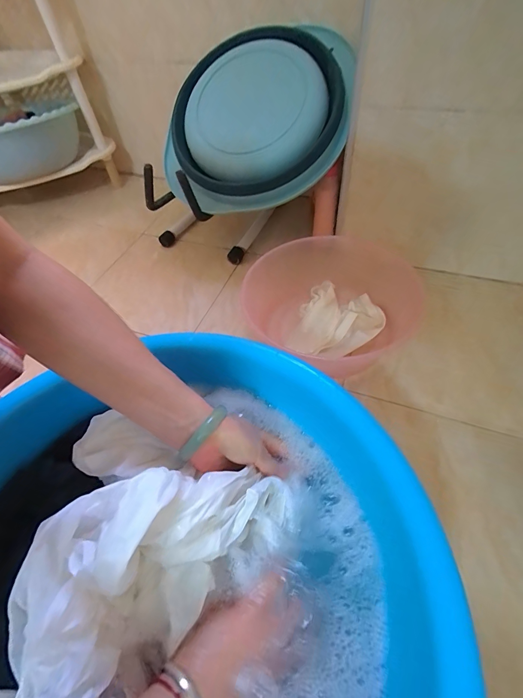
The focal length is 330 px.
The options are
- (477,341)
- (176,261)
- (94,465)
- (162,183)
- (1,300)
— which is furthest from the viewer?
(162,183)

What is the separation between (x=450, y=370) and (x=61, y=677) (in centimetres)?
59.6

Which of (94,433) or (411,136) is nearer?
(94,433)

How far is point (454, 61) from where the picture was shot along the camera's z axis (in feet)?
1.196

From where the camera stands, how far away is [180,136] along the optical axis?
64.6 cm

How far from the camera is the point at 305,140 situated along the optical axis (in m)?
0.610

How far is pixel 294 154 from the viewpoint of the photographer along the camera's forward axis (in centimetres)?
62.8

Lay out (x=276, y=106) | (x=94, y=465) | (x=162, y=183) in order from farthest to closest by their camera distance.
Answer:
(x=162, y=183), (x=276, y=106), (x=94, y=465)

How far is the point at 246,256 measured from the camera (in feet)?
2.564

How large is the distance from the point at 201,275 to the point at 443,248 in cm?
51.7

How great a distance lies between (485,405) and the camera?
500 mm

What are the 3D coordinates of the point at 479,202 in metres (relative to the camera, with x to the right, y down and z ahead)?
(0.382, -0.256, 0.565)

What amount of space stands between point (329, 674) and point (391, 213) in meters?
0.682

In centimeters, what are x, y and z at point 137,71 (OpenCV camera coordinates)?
(-32.3, -72.0, 84.1)

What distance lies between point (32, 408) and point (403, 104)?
68.8 centimetres

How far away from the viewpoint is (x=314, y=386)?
0.348m

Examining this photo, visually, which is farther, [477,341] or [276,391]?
[477,341]

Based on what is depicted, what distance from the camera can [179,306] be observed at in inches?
27.20

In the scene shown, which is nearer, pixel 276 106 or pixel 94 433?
pixel 94 433

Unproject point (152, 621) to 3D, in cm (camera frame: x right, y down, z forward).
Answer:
(-9.9, 24.7, 29.8)

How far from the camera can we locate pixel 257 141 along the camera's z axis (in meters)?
0.709

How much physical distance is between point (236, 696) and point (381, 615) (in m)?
0.138

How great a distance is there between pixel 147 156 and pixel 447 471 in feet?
3.608
